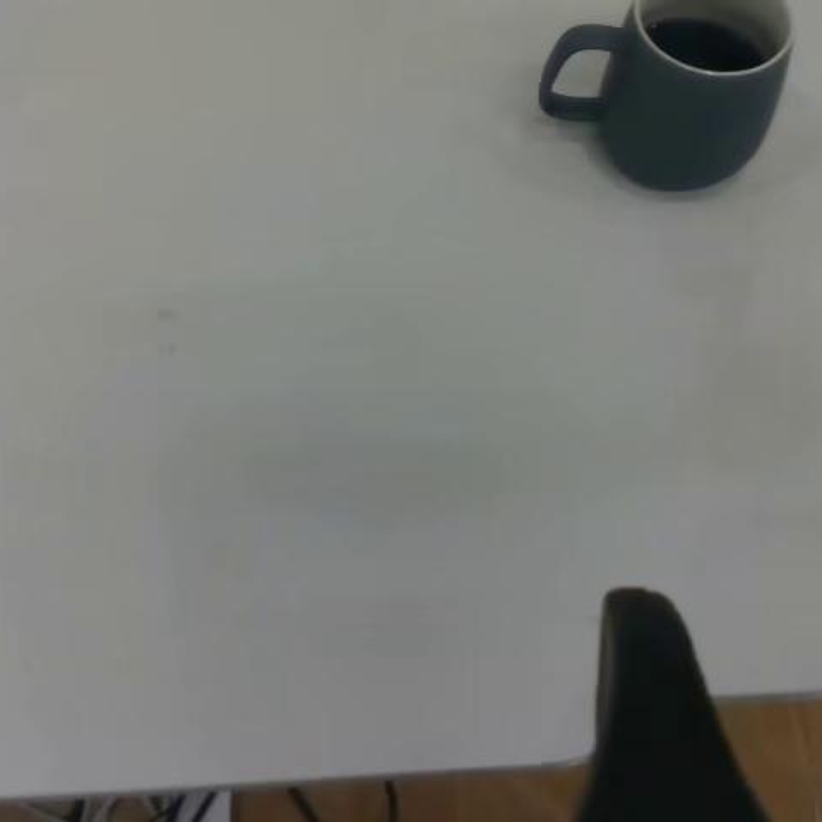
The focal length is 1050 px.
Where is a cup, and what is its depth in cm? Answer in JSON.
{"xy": [684, 107], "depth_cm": 52.3}
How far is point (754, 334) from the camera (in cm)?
54.1
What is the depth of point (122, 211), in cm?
56.9
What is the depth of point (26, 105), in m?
0.599
